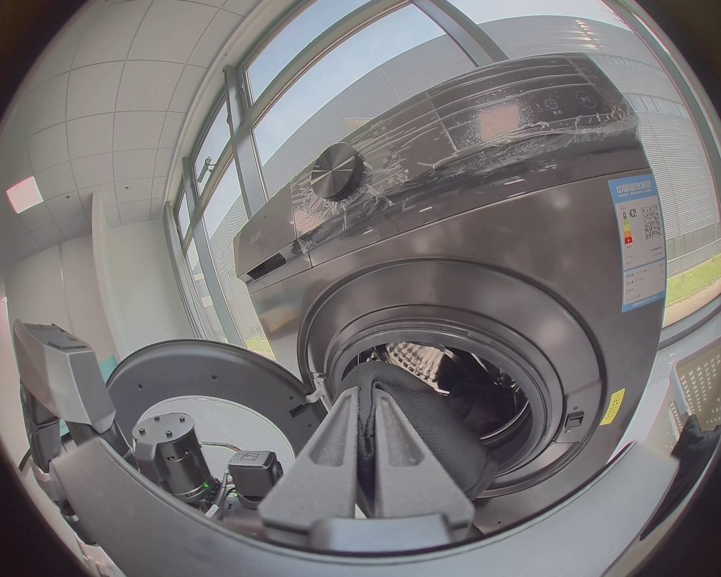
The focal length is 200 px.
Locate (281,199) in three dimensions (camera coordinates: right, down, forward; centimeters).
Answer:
(-10.9, -12.2, 24.4)

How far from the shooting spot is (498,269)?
5.55 inches

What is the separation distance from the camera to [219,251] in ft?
6.09

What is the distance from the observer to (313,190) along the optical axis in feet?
0.62

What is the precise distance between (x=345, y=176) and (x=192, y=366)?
1.076ft

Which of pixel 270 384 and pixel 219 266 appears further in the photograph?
pixel 219 266

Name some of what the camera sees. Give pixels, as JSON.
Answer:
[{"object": "fabric", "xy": [428, 428]}]

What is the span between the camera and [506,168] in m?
0.11

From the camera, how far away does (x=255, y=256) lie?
0.29 metres

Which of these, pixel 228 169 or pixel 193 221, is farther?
pixel 193 221

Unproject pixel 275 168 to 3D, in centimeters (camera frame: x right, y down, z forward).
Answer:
(-56.8, -80.2, 111.6)

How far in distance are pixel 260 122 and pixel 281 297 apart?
5.419 ft

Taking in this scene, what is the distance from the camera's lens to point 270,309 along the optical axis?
0.33 m

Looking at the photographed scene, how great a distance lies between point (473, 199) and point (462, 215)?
0.01 m

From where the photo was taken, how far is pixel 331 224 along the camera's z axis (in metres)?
0.20

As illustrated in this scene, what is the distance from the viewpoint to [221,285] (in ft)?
6.75

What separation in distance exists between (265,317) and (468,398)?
466 mm

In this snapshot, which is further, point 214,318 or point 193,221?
point 214,318
